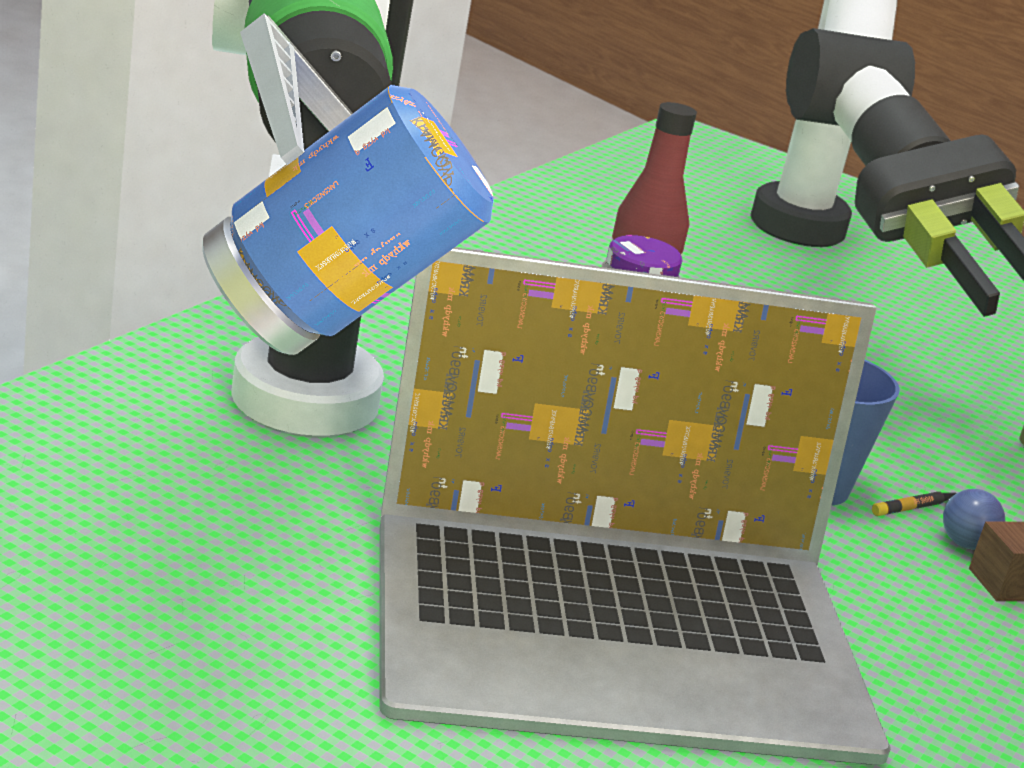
how much behind the jar at [348, 221] is the spot at [901, 641]
Answer in centimetres.
approximately 48.1 cm
What is the distance between the camera and the laptop at [621, 510], in centimetres?
approximately 118.3 cm
Distance of the spot at [614, 502] from the lens, in centimetres?
approximately 118.1 cm
Which has the larger distance to the camera, the ball at [970, 515] or the spot at [897, 406]?
the spot at [897, 406]
the spot at [919, 401] or the spot at [406, 529] nearer to camera
the spot at [406, 529]
I'd like to know which is nearer the camera: the pen at [910, 503] or the spot at [368, 565].
the spot at [368, 565]
Camera-to-spot at [1011, 23] range, in centimetres?
approximately 374.9 cm
The pen at [910, 503] is how far from the ball at [970, 515], in centimetres?
approximately 6.4 cm
